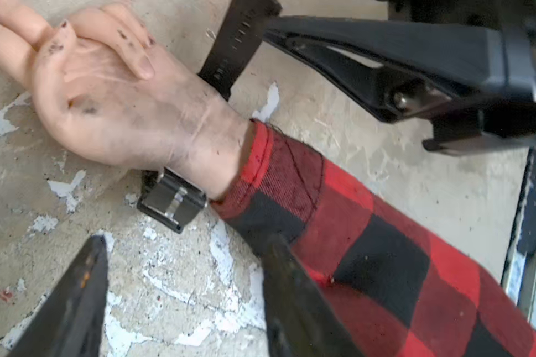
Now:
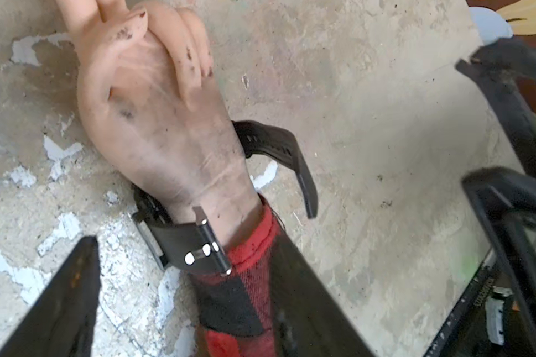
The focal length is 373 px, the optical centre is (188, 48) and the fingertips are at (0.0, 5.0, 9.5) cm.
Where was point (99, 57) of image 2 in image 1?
[42, 78]
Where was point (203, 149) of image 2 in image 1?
[176, 105]
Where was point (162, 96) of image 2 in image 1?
[120, 83]
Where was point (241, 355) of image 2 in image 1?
[300, 257]
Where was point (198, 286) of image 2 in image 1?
[236, 225]
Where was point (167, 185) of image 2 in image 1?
[158, 151]
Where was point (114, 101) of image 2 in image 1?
[75, 107]
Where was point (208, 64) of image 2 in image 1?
[147, 35]
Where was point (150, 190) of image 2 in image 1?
[148, 166]
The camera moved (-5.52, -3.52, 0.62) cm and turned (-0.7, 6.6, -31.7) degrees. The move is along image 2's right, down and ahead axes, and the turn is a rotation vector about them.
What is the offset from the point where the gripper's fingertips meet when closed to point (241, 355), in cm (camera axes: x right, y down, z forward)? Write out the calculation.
Same point in image 1: (300, 257)
Lens distortion: small
Without the rotation = (300, 257) rotated by (0.7, -6.6, 31.7) degrees = (134, 265)
Disparity in x = 134 - 241 = -107 px
Pixels from centre = 134 - 188 = -54 px
Depth = (focal length × move right - pixels from centre × move ahead) / disparity = (373 × (-5.52) - (-54) × 0.62) / (-107) = (-2058.96 - (-33.48)) / (-107) = -2025.48 / (-107) = 18.9 cm
Right of the camera ≈ 2.7 cm
Down from the camera ≈ 14.6 cm
Offset = (right, down, depth) - fingertips = (2.7, 14.6, 18.9) - (0.0, 5.0, 9.5) = (2.7, 9.6, 9.4) cm
Between the fingers? no
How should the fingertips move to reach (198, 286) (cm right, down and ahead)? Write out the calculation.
Same point in image 1: (236, 225)
Lens distortion: small
Without the rotation = (236, 225) rotated by (0.7, -6.6, 31.7) degrees = (96, 208)
Disparity in x = 96 - 198 = -102 px
Pixels from centre = 96 - 188 = -92 px
Depth = (focal length × move right - pixels from centre × move ahead) / disparity = (373 × (-5.52) - (-92) × 0.62) / (-102) = (-2058.96 - (-57.04)) / (-102) = -2001.92 / (-102) = 19.6 cm
Right of the camera ≈ 0.5 cm
Down from the camera ≈ 11.7 cm
Offset = (right, down, depth) - fingertips = (0.5, 11.7, 19.6) - (0.0, 5.0, 9.5) = (0.5, 6.7, 10.1) cm
Between the fingers? no
